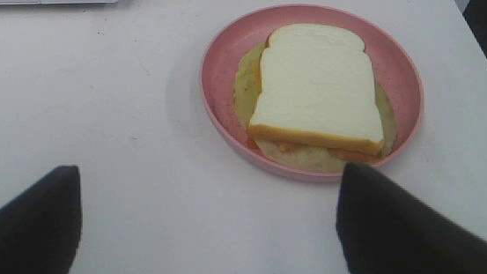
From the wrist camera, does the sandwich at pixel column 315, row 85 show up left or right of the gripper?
Right.
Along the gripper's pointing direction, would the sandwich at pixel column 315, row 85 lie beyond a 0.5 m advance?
No.
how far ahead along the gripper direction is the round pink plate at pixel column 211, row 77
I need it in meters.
About 0.317 m.
